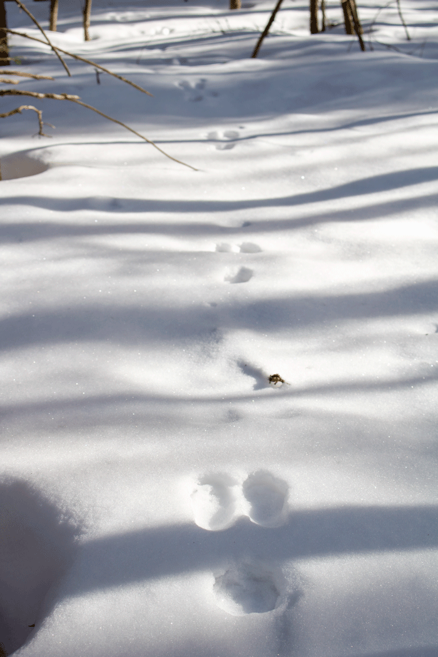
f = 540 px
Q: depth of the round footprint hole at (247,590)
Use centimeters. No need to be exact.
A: That's 100 centimeters.
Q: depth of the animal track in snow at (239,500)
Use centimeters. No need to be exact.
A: That's 113 centimeters.
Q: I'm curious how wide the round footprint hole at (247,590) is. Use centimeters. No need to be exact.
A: Just about 12 centimeters.
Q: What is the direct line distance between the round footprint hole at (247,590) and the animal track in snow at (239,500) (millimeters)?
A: Around 180 millimeters.
